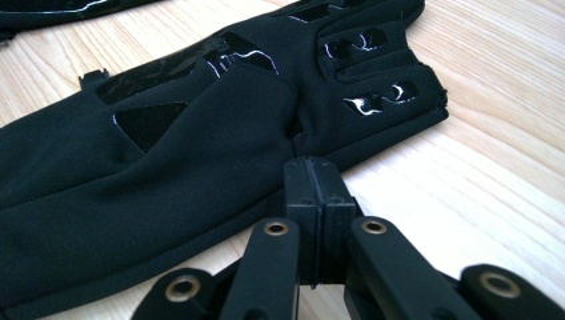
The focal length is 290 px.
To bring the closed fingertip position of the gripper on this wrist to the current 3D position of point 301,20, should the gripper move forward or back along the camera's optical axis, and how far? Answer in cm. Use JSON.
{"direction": "forward", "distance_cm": 3.7}

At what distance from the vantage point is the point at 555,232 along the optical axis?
0.351 ft

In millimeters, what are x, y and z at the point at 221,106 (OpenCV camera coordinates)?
(-23, -21, 111)

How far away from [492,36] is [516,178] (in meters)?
0.083

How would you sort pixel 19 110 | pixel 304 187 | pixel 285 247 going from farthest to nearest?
pixel 19 110 > pixel 304 187 > pixel 285 247

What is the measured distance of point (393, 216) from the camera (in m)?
0.111

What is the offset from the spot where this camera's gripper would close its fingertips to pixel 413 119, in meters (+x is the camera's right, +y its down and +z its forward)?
(0.049, -0.026, 0.014)

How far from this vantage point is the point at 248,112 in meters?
0.112

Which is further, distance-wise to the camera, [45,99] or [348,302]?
[45,99]

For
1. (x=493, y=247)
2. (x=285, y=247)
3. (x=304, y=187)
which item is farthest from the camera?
(x=493, y=247)

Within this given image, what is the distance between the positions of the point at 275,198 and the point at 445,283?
5.7cm

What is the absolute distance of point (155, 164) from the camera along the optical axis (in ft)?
0.322

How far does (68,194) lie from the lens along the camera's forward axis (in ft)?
0.311

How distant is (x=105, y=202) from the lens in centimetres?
9.5

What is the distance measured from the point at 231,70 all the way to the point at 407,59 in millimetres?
86

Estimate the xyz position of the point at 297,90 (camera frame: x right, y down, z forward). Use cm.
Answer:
(0.7, -3.0, 12.2)

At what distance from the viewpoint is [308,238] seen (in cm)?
7.4

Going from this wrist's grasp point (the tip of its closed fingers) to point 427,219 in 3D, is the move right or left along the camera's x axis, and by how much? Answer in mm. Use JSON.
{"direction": "right", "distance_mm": 47}

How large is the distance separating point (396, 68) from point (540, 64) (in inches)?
3.16

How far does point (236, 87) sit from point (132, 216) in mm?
61

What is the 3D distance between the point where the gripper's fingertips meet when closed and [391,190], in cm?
3.6

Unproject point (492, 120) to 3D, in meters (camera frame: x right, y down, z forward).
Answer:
(0.095, -0.018, 0.129)

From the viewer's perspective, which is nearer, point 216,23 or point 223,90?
point 223,90

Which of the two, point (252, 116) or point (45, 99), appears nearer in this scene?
point (252, 116)

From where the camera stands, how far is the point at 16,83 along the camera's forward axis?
0.482ft

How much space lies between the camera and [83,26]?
165 millimetres

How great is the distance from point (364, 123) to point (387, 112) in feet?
0.055
